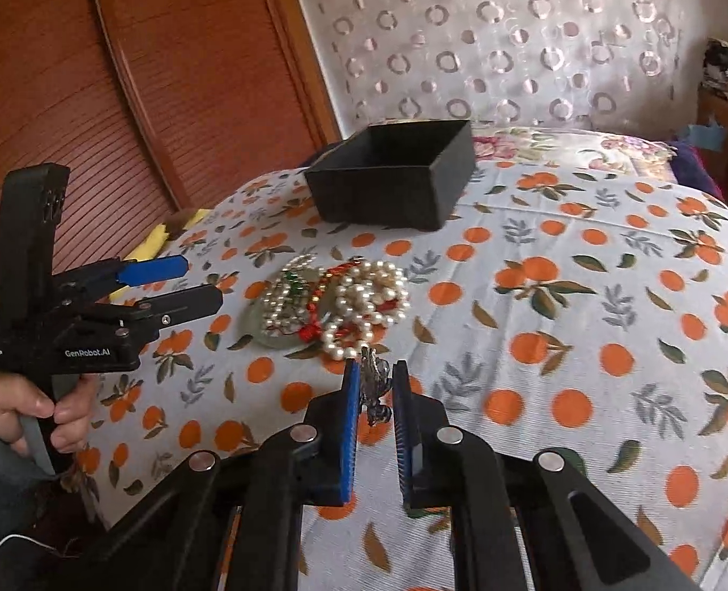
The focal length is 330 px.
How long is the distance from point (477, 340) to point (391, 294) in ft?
0.191

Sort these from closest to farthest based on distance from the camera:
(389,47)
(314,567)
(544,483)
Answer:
(544,483) → (314,567) → (389,47)

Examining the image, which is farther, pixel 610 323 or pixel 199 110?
pixel 199 110

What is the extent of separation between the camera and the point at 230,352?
0.224m

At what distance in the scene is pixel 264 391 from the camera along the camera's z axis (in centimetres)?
19.0

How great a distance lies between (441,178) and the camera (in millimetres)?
239

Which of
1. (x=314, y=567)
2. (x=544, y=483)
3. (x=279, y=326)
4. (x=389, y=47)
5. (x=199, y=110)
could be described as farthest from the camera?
(x=389, y=47)

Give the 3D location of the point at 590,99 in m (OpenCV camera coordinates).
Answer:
(1.301, -1.132, 1.306)

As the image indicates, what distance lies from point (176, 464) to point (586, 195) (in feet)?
1.267

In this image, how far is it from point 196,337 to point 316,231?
152 mm

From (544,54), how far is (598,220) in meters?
1.860

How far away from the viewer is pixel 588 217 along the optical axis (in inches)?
8.64

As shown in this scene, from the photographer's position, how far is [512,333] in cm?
17.0

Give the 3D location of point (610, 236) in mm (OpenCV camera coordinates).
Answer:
(188, -44, 197)

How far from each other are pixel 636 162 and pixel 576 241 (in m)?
0.981

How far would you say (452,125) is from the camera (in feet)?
0.977

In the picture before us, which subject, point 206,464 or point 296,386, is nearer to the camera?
point 206,464

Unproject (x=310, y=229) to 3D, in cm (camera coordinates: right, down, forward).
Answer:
(-5.4, -6.6, 32.2)

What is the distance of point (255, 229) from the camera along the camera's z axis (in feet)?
1.188

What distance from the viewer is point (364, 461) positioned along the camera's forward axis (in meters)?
0.143

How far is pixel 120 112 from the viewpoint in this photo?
623mm

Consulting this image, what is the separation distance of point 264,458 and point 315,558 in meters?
0.089

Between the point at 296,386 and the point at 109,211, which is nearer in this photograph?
the point at 296,386
